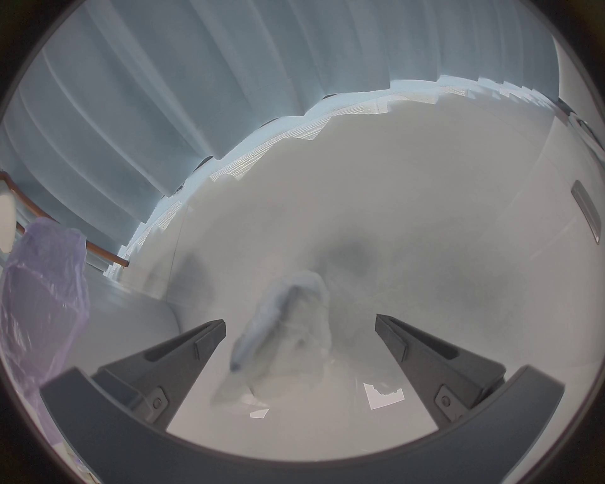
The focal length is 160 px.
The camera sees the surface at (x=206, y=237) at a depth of 264 millimeters.
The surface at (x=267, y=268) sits 183 millimeters from the camera.
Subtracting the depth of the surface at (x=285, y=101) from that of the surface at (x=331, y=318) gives -188 millimeters.
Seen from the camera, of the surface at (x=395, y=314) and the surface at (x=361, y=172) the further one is the surface at (x=361, y=172).
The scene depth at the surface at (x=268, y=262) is 187 millimeters.
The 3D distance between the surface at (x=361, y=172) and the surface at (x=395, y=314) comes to 169 millimeters.
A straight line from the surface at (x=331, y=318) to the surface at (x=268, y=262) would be 95 millimeters long.
